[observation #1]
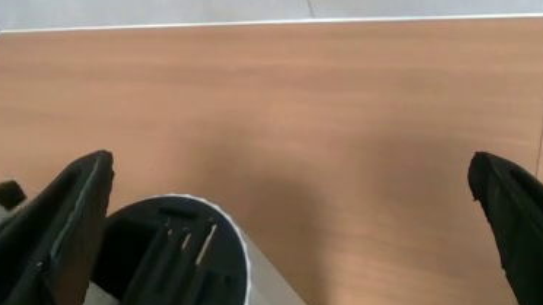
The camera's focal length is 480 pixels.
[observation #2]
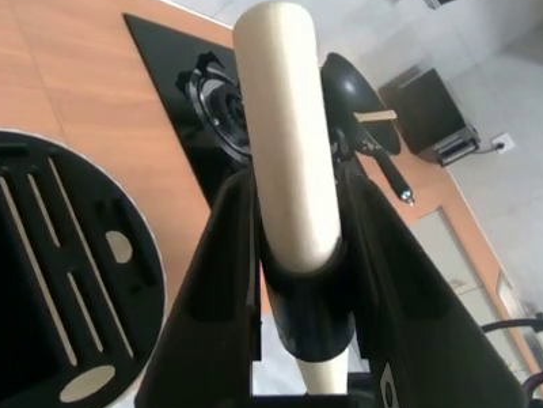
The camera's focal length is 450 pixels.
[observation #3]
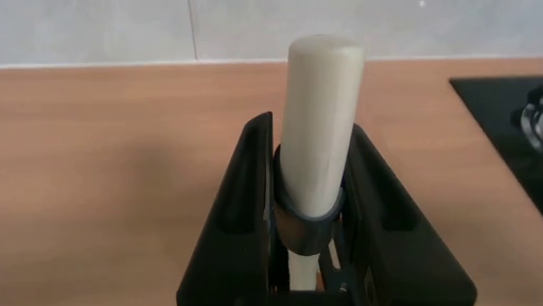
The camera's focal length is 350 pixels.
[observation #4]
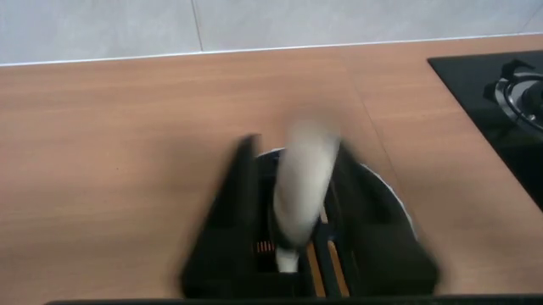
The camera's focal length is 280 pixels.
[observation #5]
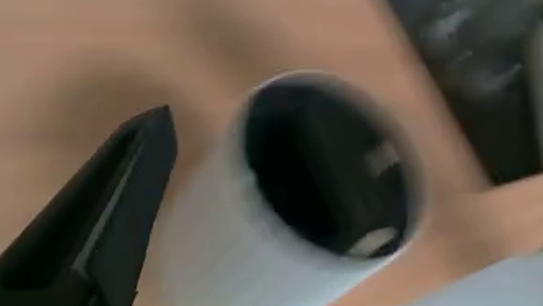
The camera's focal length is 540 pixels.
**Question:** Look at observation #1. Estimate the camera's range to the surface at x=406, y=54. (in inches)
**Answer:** Close to 23.4 inches.

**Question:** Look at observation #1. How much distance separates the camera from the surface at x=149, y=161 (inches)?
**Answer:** I'd say 25.2 inches.

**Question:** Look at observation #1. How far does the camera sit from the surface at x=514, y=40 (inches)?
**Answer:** I'd say 21.8 inches.

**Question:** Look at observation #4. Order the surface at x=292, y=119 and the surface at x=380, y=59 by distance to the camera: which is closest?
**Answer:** I'd say the surface at x=292, y=119.

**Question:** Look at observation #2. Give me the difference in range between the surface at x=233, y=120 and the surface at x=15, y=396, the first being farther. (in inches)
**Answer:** 21.2 inches behind.

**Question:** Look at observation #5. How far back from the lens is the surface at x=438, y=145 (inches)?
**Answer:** It's 26.1 inches away.

